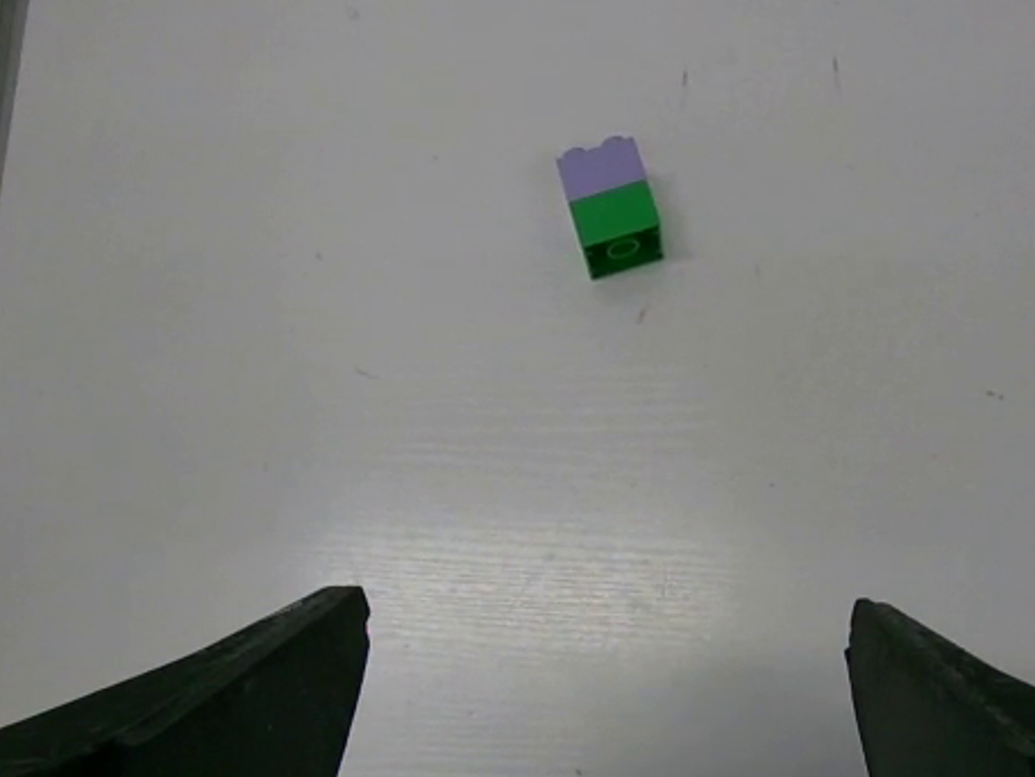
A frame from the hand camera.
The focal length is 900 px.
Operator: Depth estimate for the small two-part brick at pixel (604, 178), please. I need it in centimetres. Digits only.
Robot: 34.2
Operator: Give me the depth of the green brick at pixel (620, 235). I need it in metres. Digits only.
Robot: 0.338
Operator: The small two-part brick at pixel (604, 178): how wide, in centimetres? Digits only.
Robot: 3.2
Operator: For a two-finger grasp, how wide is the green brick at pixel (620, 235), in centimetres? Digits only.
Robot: 3.1
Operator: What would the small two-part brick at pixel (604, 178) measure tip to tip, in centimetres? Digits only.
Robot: 4.6
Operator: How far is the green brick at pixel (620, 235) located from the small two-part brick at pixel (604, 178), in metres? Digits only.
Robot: 0.024
